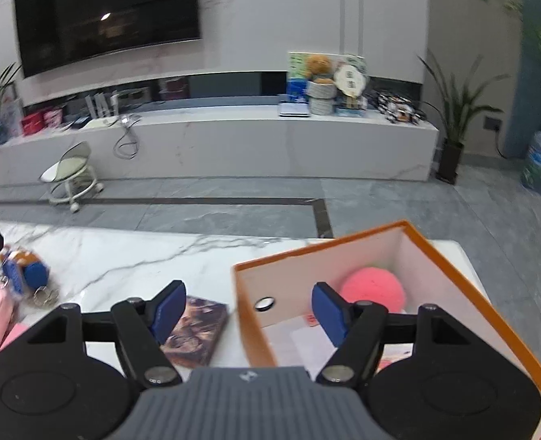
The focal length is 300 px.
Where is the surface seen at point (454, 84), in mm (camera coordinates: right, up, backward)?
(1000, 716, -1288)

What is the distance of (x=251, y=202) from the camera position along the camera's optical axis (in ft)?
4.355

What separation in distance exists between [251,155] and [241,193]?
0.666ft

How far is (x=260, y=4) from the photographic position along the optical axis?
122.8 cm

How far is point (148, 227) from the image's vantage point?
1179 mm

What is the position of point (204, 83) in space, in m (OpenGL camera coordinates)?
(-0.348, 0.742, -1.503)

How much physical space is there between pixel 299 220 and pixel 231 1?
1.132 m

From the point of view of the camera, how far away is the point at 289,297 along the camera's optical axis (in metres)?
0.330

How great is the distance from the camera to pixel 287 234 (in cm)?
114.8

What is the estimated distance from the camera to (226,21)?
127.9 centimetres

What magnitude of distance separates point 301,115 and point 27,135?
5.736 ft

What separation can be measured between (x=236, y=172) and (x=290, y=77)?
56.9 cm

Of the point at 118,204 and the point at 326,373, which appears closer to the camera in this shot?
the point at 326,373

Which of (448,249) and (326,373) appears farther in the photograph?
(448,249)

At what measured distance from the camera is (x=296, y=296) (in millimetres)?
334

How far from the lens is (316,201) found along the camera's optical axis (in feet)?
4.374

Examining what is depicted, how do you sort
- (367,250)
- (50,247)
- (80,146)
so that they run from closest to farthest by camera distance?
1. (367,250)
2. (50,247)
3. (80,146)

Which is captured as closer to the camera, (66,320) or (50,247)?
(66,320)

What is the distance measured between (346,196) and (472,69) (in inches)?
45.42

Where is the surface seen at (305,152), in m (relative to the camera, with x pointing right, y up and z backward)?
(0.168, 0.322, -1.428)

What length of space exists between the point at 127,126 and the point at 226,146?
519 mm

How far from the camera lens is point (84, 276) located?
40.9 cm

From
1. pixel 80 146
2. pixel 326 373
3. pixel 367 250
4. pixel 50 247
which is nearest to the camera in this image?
pixel 326 373
